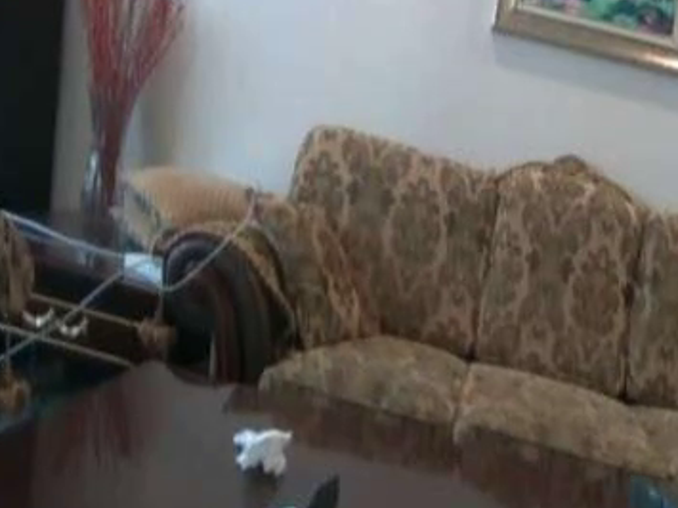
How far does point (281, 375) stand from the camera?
164.2cm

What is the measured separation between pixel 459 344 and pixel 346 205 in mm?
541

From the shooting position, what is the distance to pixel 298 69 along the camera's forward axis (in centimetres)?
258.4

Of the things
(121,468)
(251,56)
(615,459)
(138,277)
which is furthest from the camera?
(251,56)

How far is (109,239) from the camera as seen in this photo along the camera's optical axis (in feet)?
7.36

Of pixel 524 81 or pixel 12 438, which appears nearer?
pixel 12 438

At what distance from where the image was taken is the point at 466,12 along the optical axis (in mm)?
2402

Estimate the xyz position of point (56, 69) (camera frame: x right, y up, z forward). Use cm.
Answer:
(-112.9, 56.2, 283.0)

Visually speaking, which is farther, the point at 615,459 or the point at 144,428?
the point at 615,459

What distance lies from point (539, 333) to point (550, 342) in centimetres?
4.6

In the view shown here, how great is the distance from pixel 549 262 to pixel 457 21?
824 millimetres

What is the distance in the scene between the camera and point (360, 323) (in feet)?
6.57

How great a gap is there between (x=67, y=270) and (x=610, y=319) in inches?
66.39

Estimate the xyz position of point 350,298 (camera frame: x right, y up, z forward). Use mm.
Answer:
(46, -106, 1968)

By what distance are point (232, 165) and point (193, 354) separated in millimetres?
995

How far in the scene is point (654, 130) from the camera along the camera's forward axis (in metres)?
2.22

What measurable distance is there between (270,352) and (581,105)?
1393 millimetres

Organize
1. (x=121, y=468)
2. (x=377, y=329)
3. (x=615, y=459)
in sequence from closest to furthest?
(x=121, y=468) < (x=615, y=459) < (x=377, y=329)

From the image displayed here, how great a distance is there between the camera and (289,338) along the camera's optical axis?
5.831 ft

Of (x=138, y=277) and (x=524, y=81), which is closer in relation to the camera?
(x=138, y=277)

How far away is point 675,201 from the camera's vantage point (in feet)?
7.20

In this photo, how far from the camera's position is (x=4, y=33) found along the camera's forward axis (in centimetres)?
256.3

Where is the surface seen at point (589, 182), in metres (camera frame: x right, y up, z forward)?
(0.901, 0.196, 2.125)
